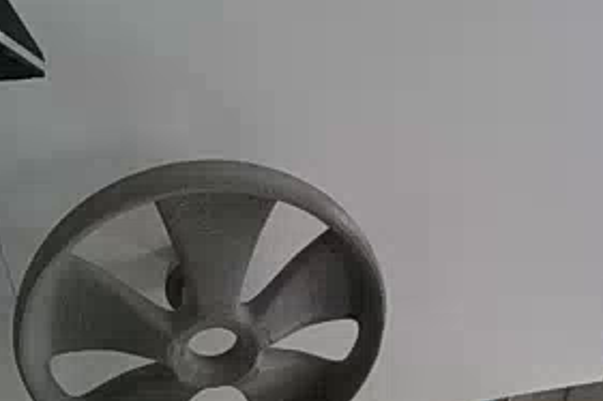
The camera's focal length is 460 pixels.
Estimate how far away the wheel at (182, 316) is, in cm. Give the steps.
Actual span ≈ 27.4 cm
Edge pixels: (16, 316), (383, 316)
Span in pixels = 383 - 16 = 367 px
Depth = focal length × actual span / span in pixels = 460 × 27.4 / 367 = 34.3 cm
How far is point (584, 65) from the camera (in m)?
0.494
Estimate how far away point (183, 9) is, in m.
0.403
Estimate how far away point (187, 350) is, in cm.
36.2
